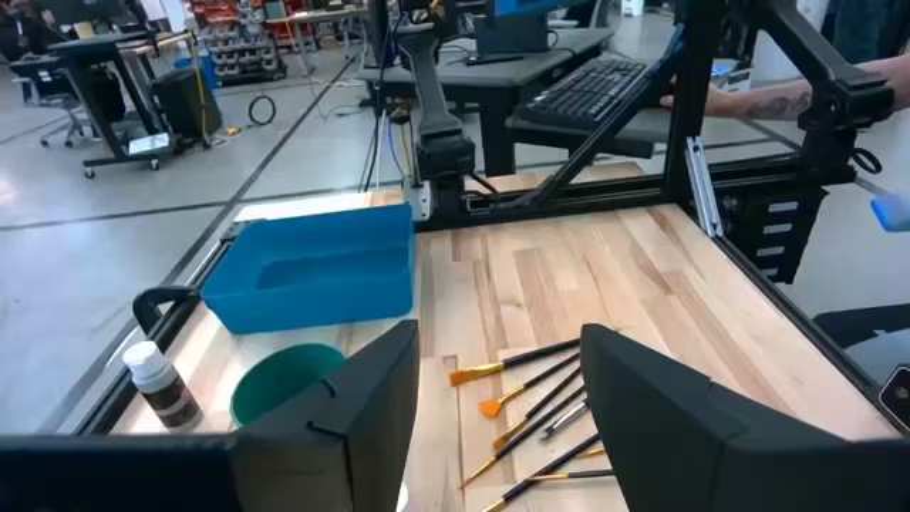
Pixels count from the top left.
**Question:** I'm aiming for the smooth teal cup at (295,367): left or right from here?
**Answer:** left

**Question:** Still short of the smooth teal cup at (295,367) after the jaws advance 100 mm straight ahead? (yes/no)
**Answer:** yes

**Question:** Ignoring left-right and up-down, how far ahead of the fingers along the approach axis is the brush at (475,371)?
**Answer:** 313 mm

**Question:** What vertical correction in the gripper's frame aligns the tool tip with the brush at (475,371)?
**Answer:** 216 mm down

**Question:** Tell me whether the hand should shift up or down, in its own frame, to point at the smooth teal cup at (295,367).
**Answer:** down

